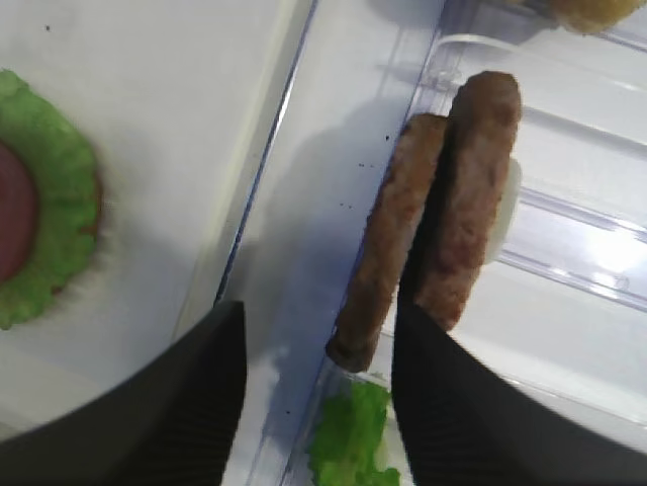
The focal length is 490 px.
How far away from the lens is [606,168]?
0.722ft

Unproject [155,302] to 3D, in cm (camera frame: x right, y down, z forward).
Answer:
(-8.3, 3.6, 24.1)

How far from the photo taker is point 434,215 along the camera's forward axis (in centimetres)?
14.3

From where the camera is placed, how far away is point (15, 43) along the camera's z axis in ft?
0.79

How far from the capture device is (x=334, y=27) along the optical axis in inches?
8.97

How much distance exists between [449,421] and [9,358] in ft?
0.82

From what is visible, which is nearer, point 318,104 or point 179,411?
point 179,411

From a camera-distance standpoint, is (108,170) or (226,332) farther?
(108,170)

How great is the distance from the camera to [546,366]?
22.7cm

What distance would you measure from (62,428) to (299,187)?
0.18 metres

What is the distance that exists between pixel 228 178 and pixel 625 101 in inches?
7.12

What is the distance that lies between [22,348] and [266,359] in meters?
0.12

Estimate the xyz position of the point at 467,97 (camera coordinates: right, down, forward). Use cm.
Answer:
(4.2, -3.8, 14.6)

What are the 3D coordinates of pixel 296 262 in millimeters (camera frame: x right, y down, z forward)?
(-14, 17, 236)

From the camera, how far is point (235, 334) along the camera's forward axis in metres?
0.11

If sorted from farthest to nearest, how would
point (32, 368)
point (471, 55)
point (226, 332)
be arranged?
1. point (32, 368)
2. point (471, 55)
3. point (226, 332)

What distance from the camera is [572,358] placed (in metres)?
0.23

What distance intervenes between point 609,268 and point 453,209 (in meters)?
0.13

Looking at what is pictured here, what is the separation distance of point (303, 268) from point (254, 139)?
0.215 ft

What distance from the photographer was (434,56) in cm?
22.4

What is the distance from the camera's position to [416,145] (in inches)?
5.72

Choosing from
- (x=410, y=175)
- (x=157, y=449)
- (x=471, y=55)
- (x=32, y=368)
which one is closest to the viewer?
(x=157, y=449)

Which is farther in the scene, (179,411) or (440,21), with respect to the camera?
(440,21)
